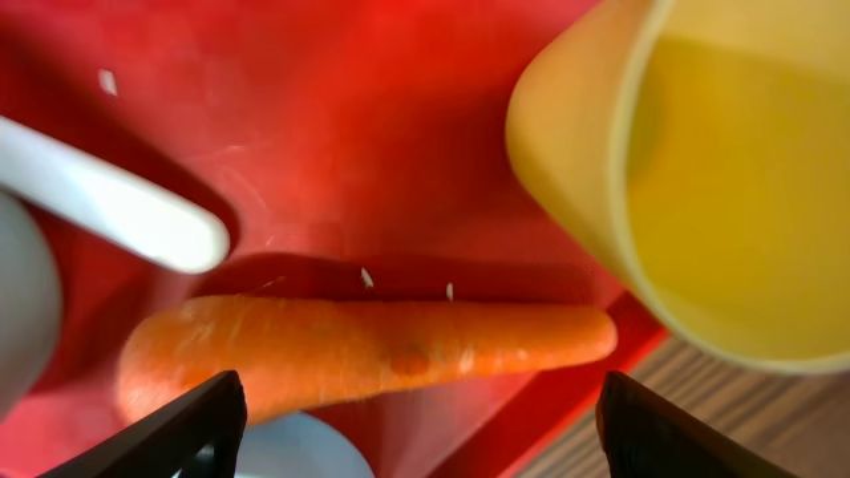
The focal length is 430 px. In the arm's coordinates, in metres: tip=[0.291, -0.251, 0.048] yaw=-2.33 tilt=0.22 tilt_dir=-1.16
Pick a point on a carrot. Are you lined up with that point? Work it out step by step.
Carrot: at (316, 352)
Going straight down, the gripper lands at: (412, 318)
Error right in the image ≈ -0.028 m
Error up in the image ≈ -0.004 m
Image right, in the arm's axes = (cos(yaw), sin(yaw)) = (cos(-2.33), sin(-2.33)) = (-0.688, -0.725)
Image up, in the arm's axes = (-sin(yaw), cos(yaw)) = (0.725, -0.688)
Move = error right × image right + error up × image up = -0.028 × (-0.688, -0.725) + (-0.004) × (0.725, -0.688) = (0.016, 0.023) m
New position = tip + move = (0.291, -0.251) + (0.016, 0.023) = (0.307, -0.228) m
Length of the move = √(0.016² + 0.023²) = 0.028 m
Lined up (within 0.02 m)? 0.028 ≥ 0.02, so no
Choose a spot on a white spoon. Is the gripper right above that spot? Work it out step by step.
White spoon: at (110, 201)
Going straight down, the gripper lands at: (412, 318)
Error right in the image ≈ -0.082 m
Error up in the image ≈ 0.037 m
Image right, in the arm's axes = (cos(yaw), sin(yaw)) = (cos(-2.33), sin(-2.33)) = (-0.688, -0.725)
Image up, in the arm's axes = (-sin(yaw), cos(yaw)) = (0.725, -0.688)
Move = error right × image right + error up × image up = -0.082 × (-0.688, -0.725) + 0.037 × (0.725, -0.688) = (0.083, 0.034) m
New position = tip + move = (0.291, -0.251) + (0.083, 0.034) = (0.374, -0.217) m
Length of the move = √(0.083² + 0.034²) = 0.090 m
Lined up (within 0.02 m)? 0.090 ≥ 0.02, so no
